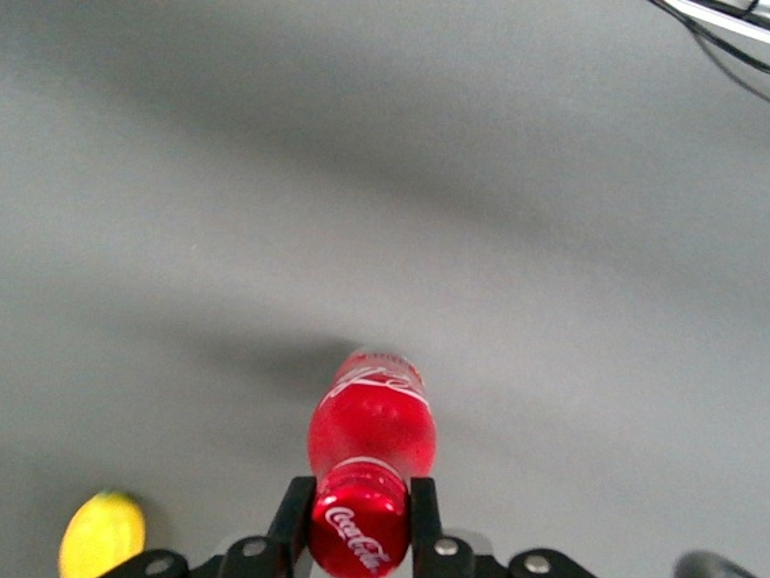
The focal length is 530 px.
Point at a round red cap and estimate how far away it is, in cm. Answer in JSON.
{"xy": [359, 527], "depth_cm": 12.7}
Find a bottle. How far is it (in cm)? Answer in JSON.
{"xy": [372, 441], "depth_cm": 17.2}
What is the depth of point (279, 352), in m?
0.407
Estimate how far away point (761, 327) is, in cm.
41.1
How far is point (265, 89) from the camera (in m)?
0.381
